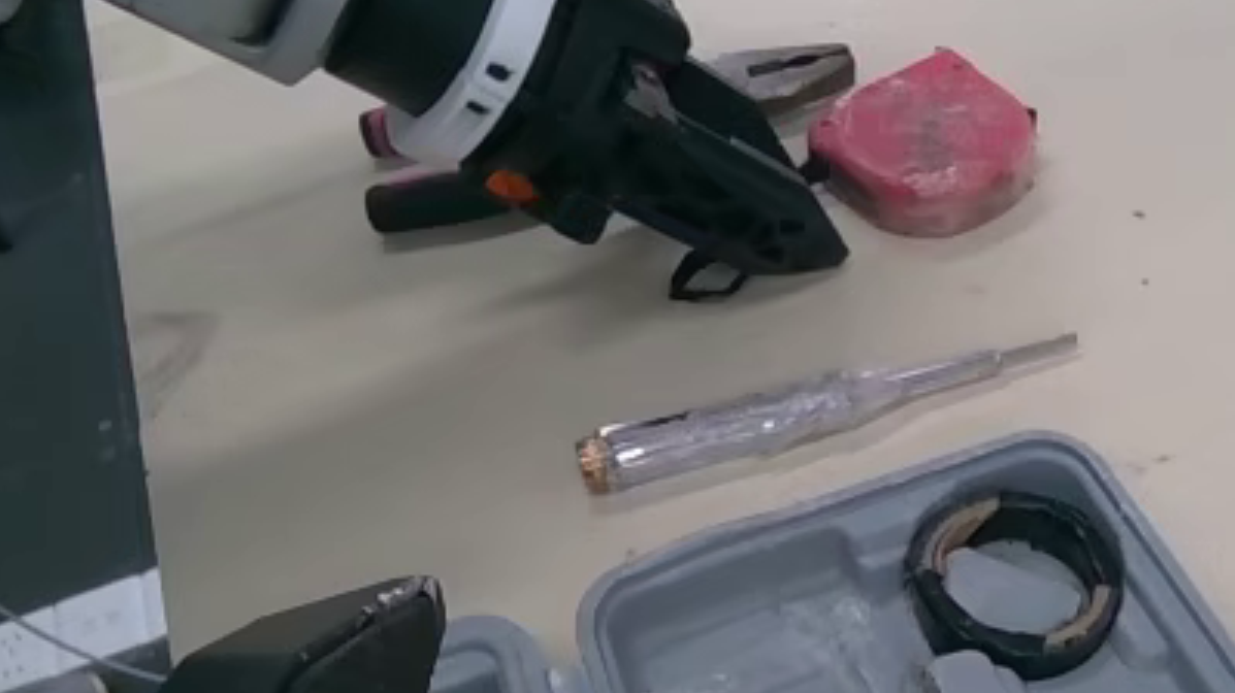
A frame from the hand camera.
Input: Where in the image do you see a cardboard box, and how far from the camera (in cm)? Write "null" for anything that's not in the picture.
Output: null
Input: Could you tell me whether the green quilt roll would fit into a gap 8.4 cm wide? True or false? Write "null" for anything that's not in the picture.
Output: null
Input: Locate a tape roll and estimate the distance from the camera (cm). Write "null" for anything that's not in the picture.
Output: (1010, 573), 26.4 cm
